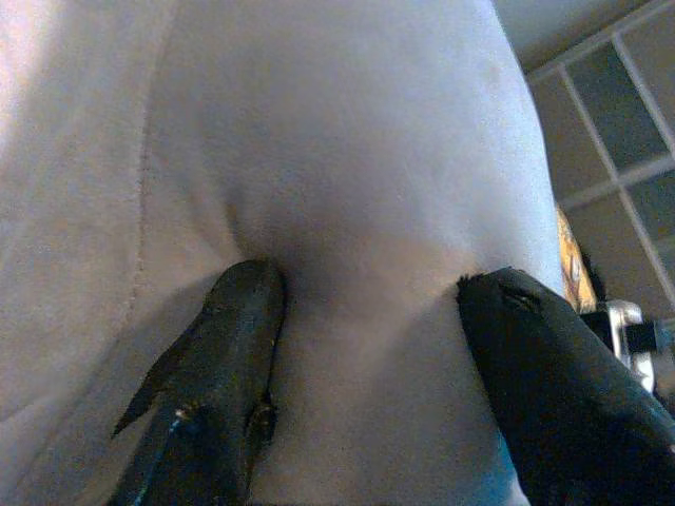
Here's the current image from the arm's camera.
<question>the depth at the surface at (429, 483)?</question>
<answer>I'd say 82 mm.</answer>
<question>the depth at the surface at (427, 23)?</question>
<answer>I'd say 114 mm.</answer>
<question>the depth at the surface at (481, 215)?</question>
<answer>I'd say 106 mm.</answer>
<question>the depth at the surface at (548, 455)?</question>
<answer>I'd say 68 mm.</answer>
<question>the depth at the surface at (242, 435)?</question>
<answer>I'd say 70 mm.</answer>
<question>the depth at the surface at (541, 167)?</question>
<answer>I'd say 132 mm.</answer>
